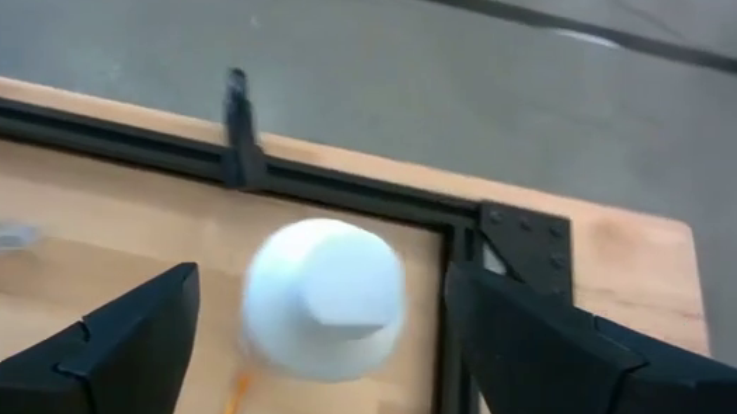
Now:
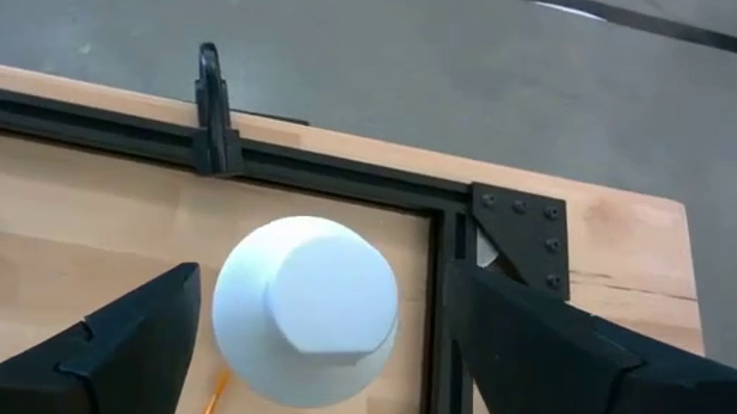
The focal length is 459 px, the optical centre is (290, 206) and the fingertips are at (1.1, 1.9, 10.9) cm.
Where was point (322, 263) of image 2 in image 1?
[340, 256]
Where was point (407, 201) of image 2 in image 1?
[419, 216]
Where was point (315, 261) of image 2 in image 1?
[334, 254]
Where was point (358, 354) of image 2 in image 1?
[370, 327]
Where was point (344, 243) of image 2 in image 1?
[359, 239]
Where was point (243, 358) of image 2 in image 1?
[273, 338]
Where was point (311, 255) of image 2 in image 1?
[330, 249]
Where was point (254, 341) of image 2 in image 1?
[284, 320]
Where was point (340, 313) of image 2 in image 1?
[357, 294]
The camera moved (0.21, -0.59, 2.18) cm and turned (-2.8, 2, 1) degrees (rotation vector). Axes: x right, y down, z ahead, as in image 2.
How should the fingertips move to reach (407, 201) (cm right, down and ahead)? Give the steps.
Same point in image 1: (419, 216)
Lens distortion: small, but the shift is too small to rely on once the turn is undone
Estimated depth ≈ 26.7 cm
Right of the camera = (x − centre x) × depth ÷ focal length = (407 − 290) × 26.7 ÷ 459 = 6.8 cm
Down from the camera = (y − centre y) × depth ÷ focal length = (201 − 206) × 26.7 ÷ 459 = -0.3 cm
From the fingertips = (right, down, depth) − fingertips = (6.8, -0.3, 26.7) − (1.1, 1.9, 10.9) = (5.7, -2.2, 15.8) cm
If I closed now, would that point be between the fingertips? no
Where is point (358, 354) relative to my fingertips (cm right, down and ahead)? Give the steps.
Same point in image 1: (370, 327)
Lens distortion: small
With the camera's turn undone = (370, 327) rotated by (2.8, -2, -1) degrees = (355, 301)
Shift in y = 301 − 354 = -53 px
Pixels from centre = 301 − 206 = 95 px
Depth = (focal length × move down − pixels from centre × move ahead) ÷ shift = (459 × (-0.59) − 95 × 2.18) ÷ (-53) = (-270.81 − 207.1) ÷ (-53) = -477.91 ÷ (-53) = 9.0 cm
Right of the camera = (x − centre x) × depth ÷ focal length = (358 − 290) × 9.0 ÷ 459 = 1.3 cm
Down from the camera = (y − centre y) × depth ÷ focal length = (354 − 206) × 9.0 ÷ 459 = 2.9 cm
From the fingertips = (right, down, depth) − fingertips = (1.3, 2.9, 9.0) − (1.1, 1.9, 10.9) = (0.2, 1.0, -1.9) cm
If I closed now, would that point be between the fingertips? yes
